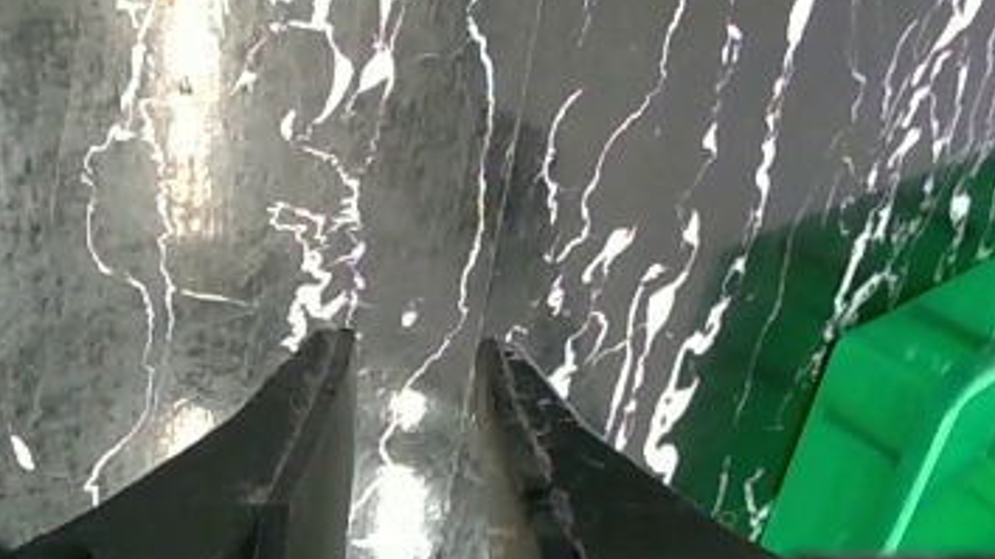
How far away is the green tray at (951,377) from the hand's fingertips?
about 37.5 cm
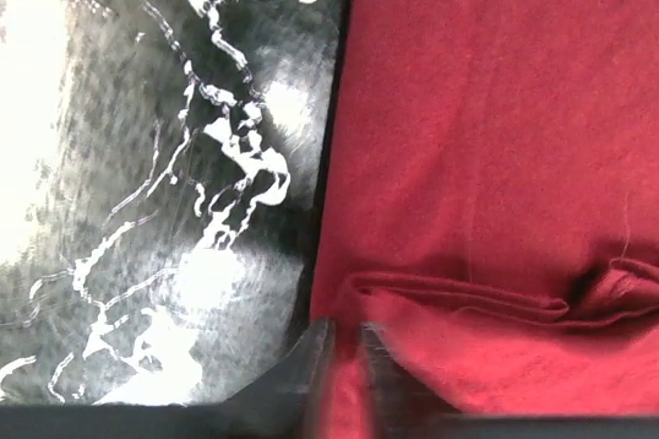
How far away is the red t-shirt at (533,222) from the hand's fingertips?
about 9.5 cm
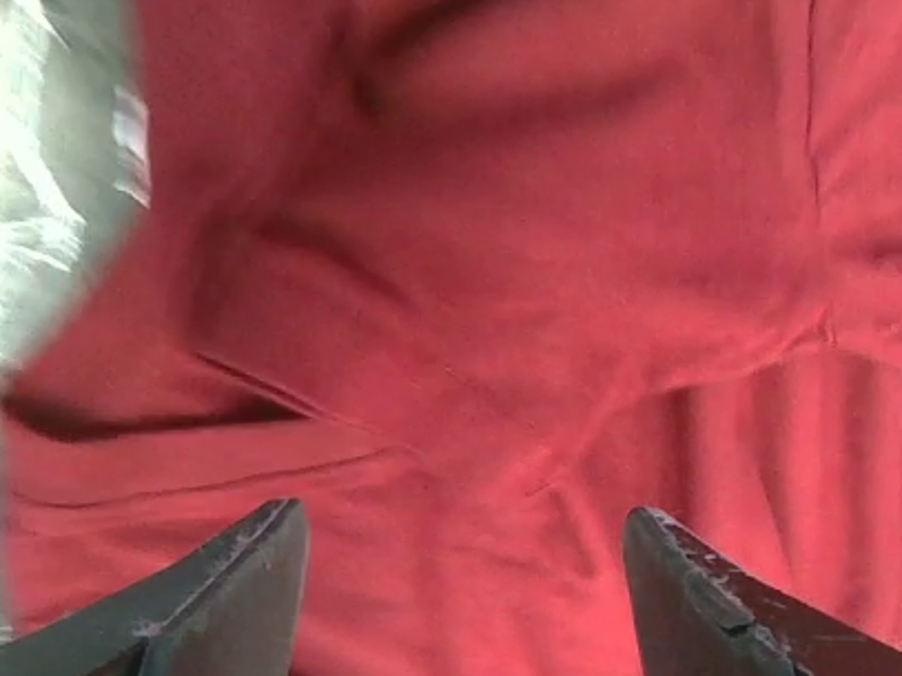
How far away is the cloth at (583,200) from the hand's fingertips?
about 9.4 cm
